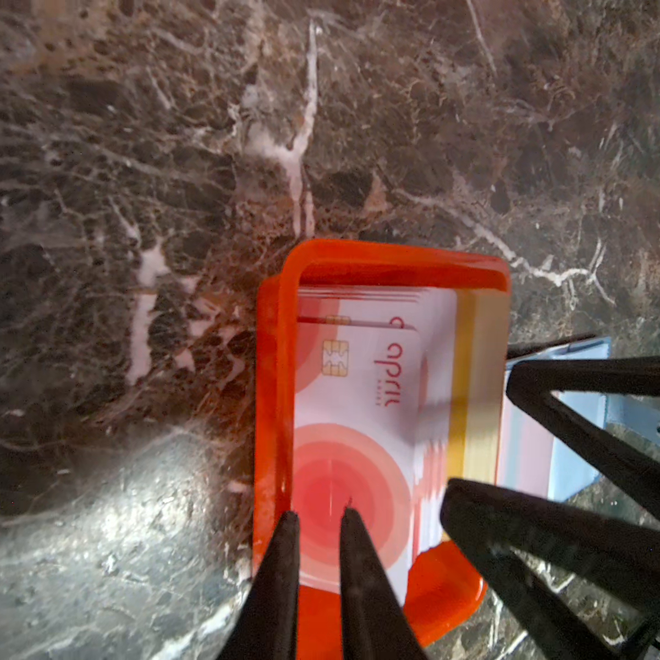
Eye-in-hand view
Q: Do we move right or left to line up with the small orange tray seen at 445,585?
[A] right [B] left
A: [A] right
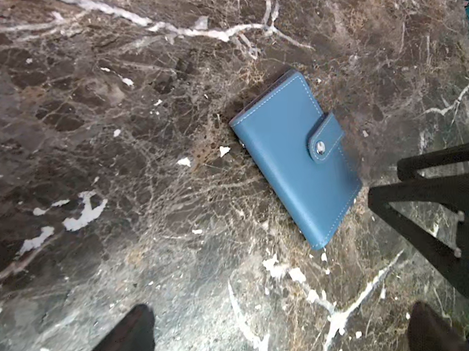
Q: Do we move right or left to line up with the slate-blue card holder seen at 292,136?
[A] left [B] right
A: [B] right
